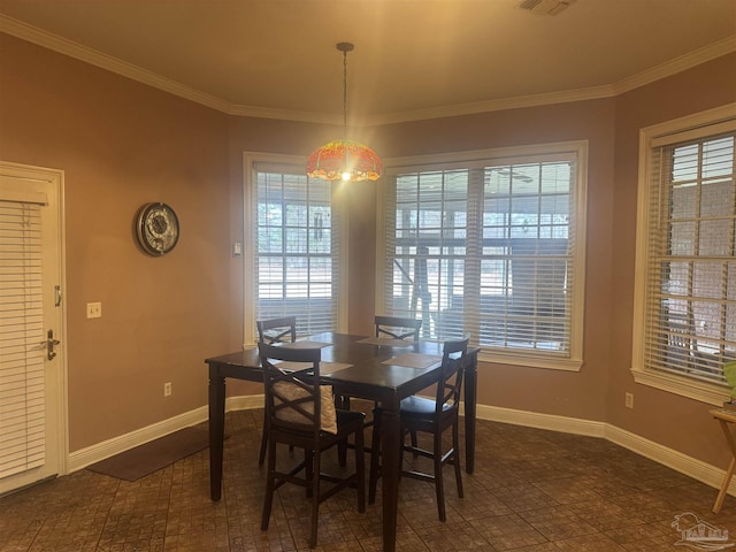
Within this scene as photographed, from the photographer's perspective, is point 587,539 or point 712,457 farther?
point 712,457

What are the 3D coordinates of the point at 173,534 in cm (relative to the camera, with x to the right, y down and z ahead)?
(-104, 137, 251)

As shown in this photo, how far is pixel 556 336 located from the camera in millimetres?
4082

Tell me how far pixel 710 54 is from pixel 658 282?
1564 mm

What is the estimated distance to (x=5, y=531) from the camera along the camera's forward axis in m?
2.51

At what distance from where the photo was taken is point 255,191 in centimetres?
453

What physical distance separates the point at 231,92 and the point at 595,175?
3137 millimetres

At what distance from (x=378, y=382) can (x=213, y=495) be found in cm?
132

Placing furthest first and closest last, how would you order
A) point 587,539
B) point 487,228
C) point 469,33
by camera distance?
1. point 487,228
2. point 469,33
3. point 587,539

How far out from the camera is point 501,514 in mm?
2719

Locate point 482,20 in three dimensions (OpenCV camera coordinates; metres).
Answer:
(0.67, -1.51, 2.78)

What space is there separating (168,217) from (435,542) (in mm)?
3042

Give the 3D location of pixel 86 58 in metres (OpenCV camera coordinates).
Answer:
(-1.93, -1.50, 3.24)

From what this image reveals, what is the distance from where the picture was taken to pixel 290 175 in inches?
182

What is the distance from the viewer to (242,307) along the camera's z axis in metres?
4.52

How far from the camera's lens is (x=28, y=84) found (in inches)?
115

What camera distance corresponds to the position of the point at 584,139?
12.8 ft

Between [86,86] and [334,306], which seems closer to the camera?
[86,86]

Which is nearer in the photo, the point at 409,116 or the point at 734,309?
the point at 734,309

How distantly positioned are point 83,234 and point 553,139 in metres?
3.73

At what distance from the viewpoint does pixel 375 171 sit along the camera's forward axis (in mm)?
2984

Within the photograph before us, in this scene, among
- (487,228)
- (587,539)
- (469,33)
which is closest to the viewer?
(587,539)

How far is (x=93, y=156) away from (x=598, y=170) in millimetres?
3856
